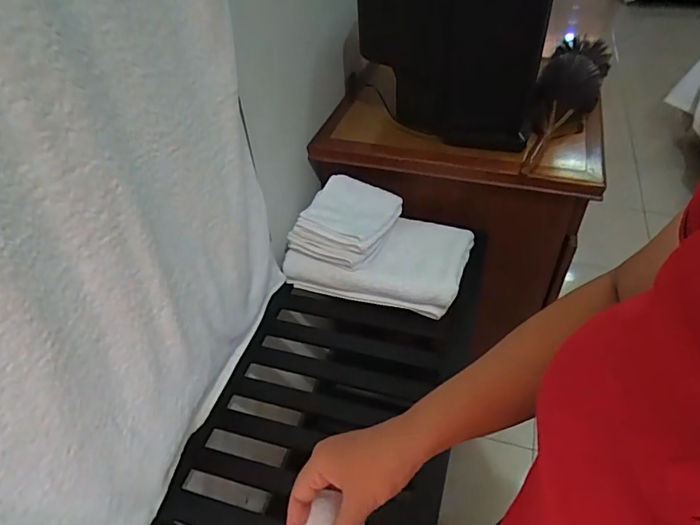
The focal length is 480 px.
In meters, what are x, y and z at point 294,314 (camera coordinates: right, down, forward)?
(-0.105, 0.099, 0.920)

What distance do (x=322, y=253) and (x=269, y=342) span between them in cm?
19.0

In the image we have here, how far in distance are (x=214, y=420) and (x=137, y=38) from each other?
0.554m

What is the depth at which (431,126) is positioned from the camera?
1.028m

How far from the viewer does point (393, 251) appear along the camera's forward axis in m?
0.941

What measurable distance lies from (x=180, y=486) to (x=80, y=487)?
0.689 ft

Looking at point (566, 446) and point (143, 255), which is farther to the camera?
point (143, 255)

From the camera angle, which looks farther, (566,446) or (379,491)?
(379,491)

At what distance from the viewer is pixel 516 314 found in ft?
3.539

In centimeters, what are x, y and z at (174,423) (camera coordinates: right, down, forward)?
(-22.9, 21.1, 63.9)

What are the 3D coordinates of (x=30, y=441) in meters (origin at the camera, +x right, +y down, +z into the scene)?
(-0.278, 0.157, 0.433)

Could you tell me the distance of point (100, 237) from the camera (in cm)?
46.3

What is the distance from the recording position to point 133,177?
486 millimetres

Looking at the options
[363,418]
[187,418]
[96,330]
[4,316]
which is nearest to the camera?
[4,316]

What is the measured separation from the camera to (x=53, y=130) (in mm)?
393

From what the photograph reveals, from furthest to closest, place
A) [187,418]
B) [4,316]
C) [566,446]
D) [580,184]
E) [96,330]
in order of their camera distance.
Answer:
1. [580,184]
2. [187,418]
3. [96,330]
4. [4,316]
5. [566,446]

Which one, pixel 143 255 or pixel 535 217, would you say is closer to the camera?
pixel 143 255

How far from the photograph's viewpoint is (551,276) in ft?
3.473

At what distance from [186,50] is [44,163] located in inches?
9.21

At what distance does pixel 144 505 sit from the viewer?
2.045 feet

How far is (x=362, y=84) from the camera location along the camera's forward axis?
1.182 m

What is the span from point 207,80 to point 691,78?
2.468m

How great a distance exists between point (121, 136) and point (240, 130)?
215 mm
